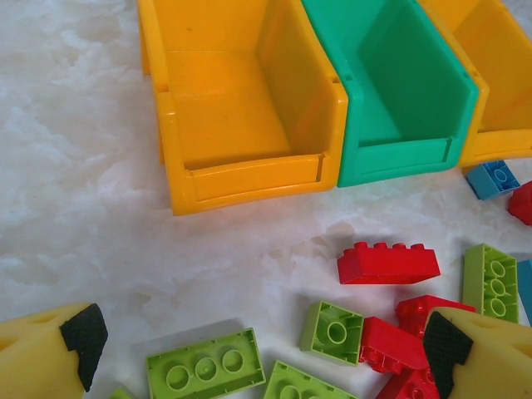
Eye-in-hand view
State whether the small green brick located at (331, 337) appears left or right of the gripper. Right!
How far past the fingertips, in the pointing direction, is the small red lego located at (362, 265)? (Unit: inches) 4.3 in ahead.
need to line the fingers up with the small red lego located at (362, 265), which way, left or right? It's right for the small red lego located at (362, 265).
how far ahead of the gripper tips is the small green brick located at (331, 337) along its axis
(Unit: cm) Still 8.2 cm.
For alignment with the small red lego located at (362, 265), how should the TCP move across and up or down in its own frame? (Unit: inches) The sideways and vertical offset from the gripper's axis to the small red lego located at (362, 265) is 2.6 in to the right and 2.5 in down.
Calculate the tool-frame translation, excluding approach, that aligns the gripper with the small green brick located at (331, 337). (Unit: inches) The sideways and vertical offset from the gripper's axis to the small green brick located at (331, 337) is 1.7 in to the right and 3.9 in down.
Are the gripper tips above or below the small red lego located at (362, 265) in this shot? In the shot, the gripper tips are below the small red lego located at (362, 265).
